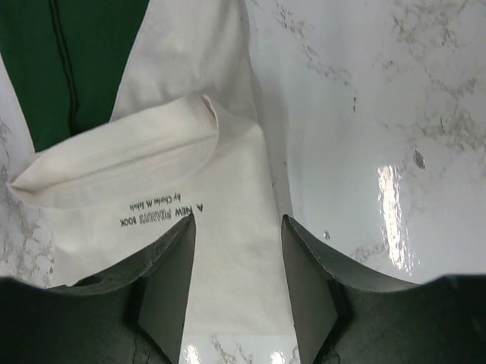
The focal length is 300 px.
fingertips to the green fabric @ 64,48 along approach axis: 170 mm
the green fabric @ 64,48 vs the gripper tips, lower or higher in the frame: higher
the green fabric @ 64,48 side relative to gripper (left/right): left
